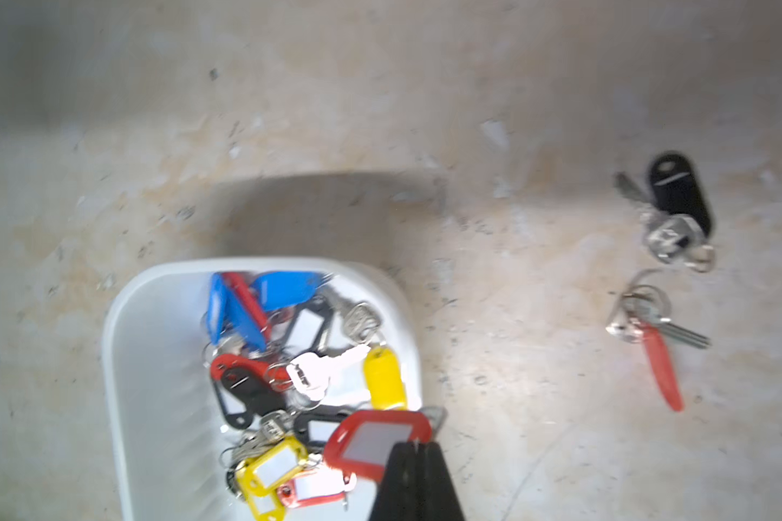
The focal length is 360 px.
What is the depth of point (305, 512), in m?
0.255
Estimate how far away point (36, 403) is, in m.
0.284
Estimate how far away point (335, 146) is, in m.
0.222
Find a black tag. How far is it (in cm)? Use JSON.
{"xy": [672, 174], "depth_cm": 19.4}
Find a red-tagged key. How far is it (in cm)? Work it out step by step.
Pixel: (657, 352)
Edges: (649, 325), (675, 411)
Size in pixels = √((675 − 649)² + (411 − 325)²) = 90 px
Real size ≈ 4.9 cm
Distance from the camera = focal length × real size ÷ size in pixels = 360 × 4.9 ÷ 90 = 19.6 cm
